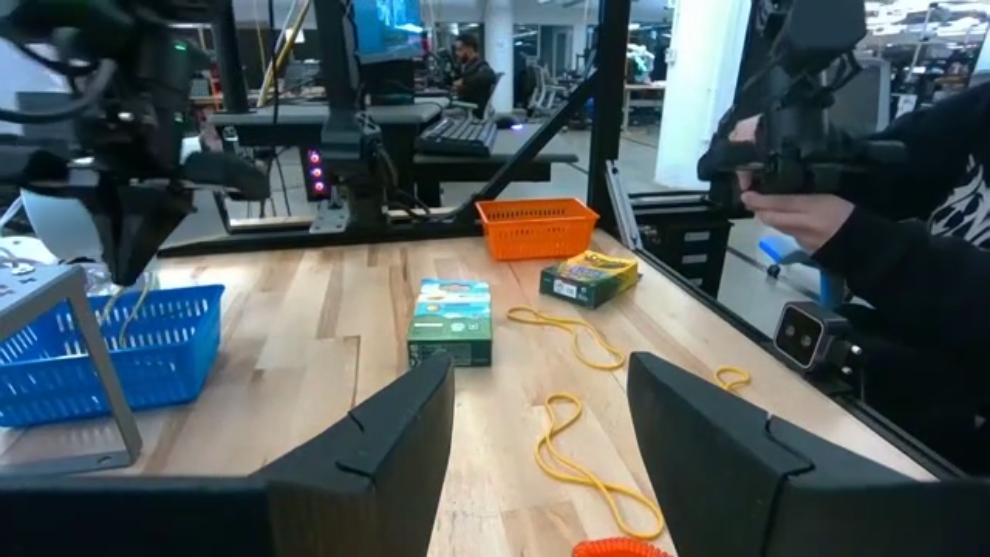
Along the direction of approach, how far does the blue tray at (x=50, y=384) lie ahead of the tips? Approx. 20.2 centimetres.
To grab the blue tray at (x=50, y=384), do I steer left or right? Left.
